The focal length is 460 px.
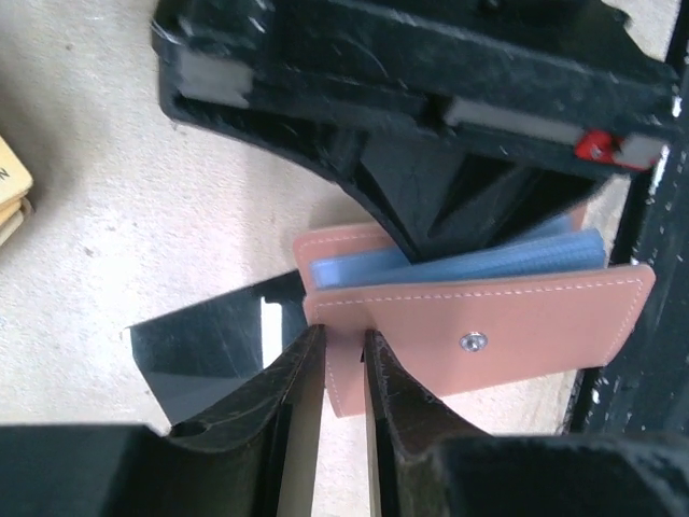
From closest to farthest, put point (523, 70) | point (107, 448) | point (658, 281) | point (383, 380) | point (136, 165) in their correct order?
point (107, 448), point (523, 70), point (383, 380), point (136, 165), point (658, 281)

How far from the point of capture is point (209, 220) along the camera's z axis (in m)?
0.171

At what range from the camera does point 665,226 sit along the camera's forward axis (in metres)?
0.180

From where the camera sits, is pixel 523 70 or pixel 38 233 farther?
pixel 38 233

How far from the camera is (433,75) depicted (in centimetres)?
7.3

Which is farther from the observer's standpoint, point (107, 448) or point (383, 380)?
point (383, 380)

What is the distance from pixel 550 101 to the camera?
7.6 centimetres

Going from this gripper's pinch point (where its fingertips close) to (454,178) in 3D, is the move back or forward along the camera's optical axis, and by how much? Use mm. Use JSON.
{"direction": "back", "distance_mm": 25}

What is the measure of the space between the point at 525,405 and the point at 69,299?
0.195 metres

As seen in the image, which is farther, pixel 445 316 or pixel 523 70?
pixel 445 316

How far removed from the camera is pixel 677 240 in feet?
0.598

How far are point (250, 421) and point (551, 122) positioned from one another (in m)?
0.074

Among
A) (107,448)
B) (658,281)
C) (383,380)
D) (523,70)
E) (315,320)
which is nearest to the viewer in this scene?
(107,448)

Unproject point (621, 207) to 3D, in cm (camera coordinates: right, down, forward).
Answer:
(11.2, -2.1, 18.0)

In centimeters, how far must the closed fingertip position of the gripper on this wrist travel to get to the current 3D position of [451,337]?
3.5

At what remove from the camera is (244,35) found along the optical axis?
2.80 inches

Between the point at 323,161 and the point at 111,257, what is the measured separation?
0.359 feet

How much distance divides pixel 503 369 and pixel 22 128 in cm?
18.2

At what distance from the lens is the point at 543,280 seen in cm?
13.9

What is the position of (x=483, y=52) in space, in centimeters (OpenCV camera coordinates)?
(2.1, -3.1, 6.9)

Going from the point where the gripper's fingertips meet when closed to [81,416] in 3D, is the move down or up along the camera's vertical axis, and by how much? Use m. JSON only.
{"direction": "down", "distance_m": 0.039}

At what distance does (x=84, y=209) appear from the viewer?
167 millimetres

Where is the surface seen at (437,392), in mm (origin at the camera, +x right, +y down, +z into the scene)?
(33, 48, 163)

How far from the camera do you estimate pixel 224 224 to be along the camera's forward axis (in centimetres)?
17.2

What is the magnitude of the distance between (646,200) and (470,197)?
0.334ft

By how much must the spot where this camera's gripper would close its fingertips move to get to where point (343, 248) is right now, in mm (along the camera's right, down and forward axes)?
(0, -29, 14)

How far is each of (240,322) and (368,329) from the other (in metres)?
0.062
